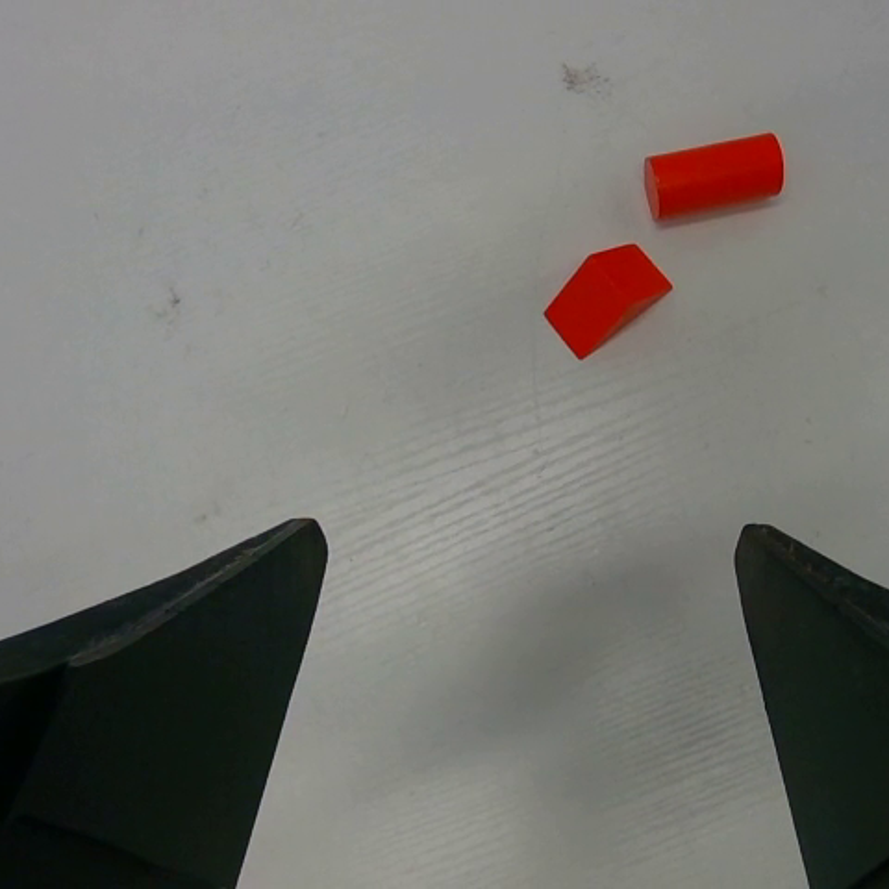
Q: Is the red cylinder right of the gripper or left of it? Return JSON.
A: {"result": "right"}
Q: How far in the gripper's pointing direction does the red cylinder lie beyond the fingertips (mm)? Return JSON.
A: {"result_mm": 174}
